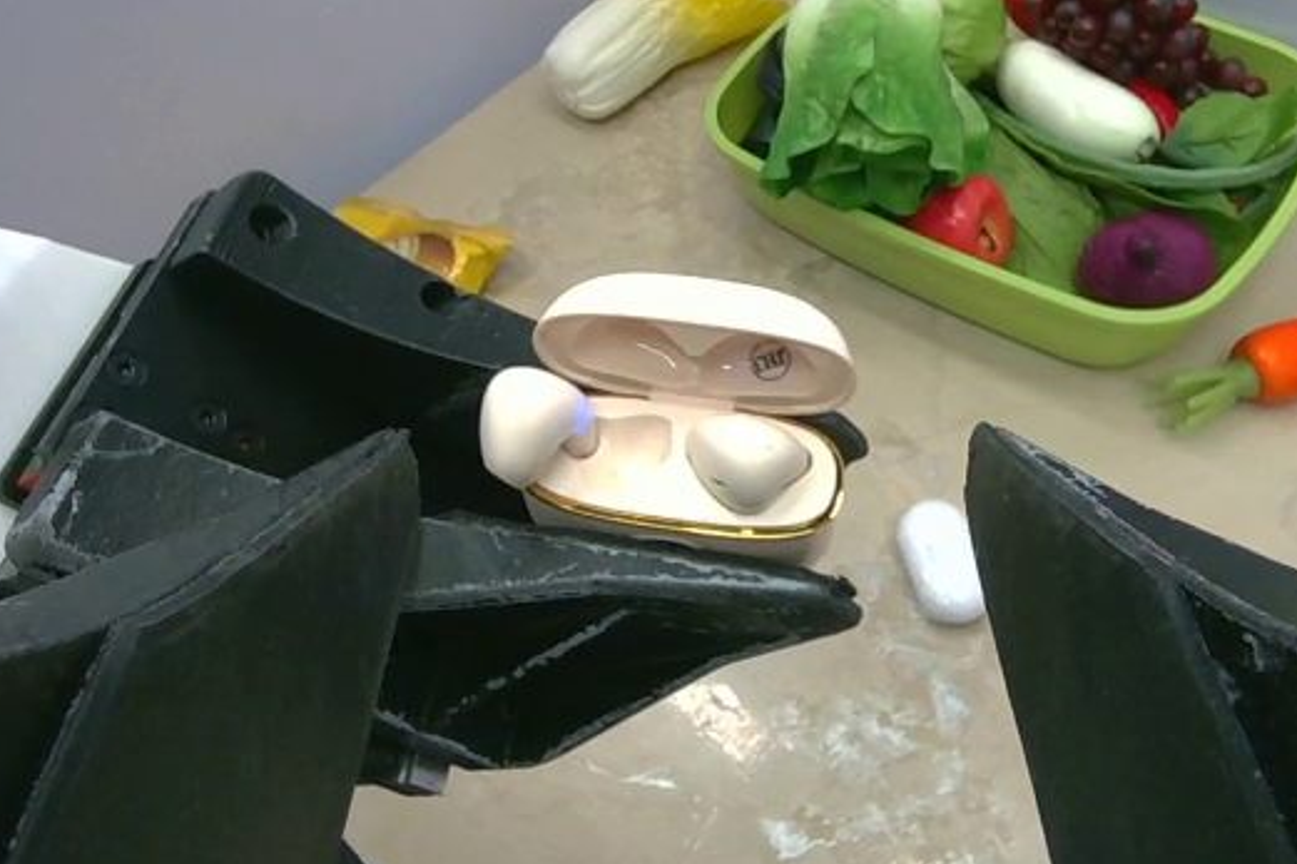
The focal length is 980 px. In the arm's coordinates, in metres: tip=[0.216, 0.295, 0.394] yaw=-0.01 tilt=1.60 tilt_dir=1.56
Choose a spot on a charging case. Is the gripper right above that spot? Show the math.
Charging case: pixel (668, 352)
Spot straight below the gripper: (693, 470)
Offset right in the picture ~ -0.003 m
Offset up in the picture ~ 0.019 m
Picture right, in the arm's axes = (cos(yaw), sin(yaw)) = (cos(-0.01), sin(-0.01)) = (1.000, -0.010)
Picture up, in the arm's axes = (-sin(yaw), cos(yaw)) = (0.010, 1.000)
Move = offset right * picture right + offset up * picture up = -0.003 * (1.000, -0.010) + 0.019 * (0.010, 1.000) = (-0.003, 0.019) m
Target = tip + move = (0.216, 0.295) + (-0.003, 0.019) = (0.213, 0.314) m
Length of the move = sqrt((-0.003)**2 + 0.019**2) = 0.019 m
Lined up (within 0.02 m)? 0.019 < 0.02, so yes
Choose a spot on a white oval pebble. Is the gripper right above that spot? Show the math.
White oval pebble: pixel (934, 529)
Spot straight below the gripper: (693, 470)
Offset right in the picture ~ 0.076 m
Offset up in the picture ~ 0.178 m, ignoring height (the point only appears below the landing spot because of the viewpoint)
Picture right, in the arm's axes = (cos(yaw), sin(yaw)) = (cos(-0.01), sin(-0.01)) = (1.000, -0.010)
Picture up, in the arm's axes = (-sin(yaw), cos(yaw)) = (0.010, 1.000)
Move = offset right * picture right + offset up * picture up = 0.076 * (1.000, -0.010) + 0.178 * (0.010, 1.000) = (0.078, 0.177) m
Target = tip + move = (0.216, 0.295) + (0.078, 0.177) = (0.294, 0.472) m
Length of the move = sqrt(0.078**2 + 0.177**2) = 0.193 m
Lined up (within 0.02 m)? 0.193 >= 0.02, so no
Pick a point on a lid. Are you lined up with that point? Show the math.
Lid: pixel (753, 347)
Spot straight below the gripper: (693, 470)
Offset right in the picture ~ 0.011 m
Offset up in the picture ~ 0.017 m
Picture right, in the arm's axes = (cos(yaw), sin(yaw)) = (cos(-0.01), sin(-0.01)) = (1.000, -0.010)
Picture up, in the arm's axes = (-sin(yaw), cos(yaw)) = (0.010, 1.000)
Move = offset right * picture right + offset up * picture up = 0.011 * (1.000, -0.010) + 0.017 * (0.010, 1.000) = (0.011, 0.017) m
Target = tip + move = (0.216, 0.295) + (0.011, 0.017) = (0.227, 0.312) m
Length of the move = sqrt(0.011**2 + 0.017**2) = 0.02025 m
Lined up (within 0.02 m)? 0.02025 >= 0.02, so no
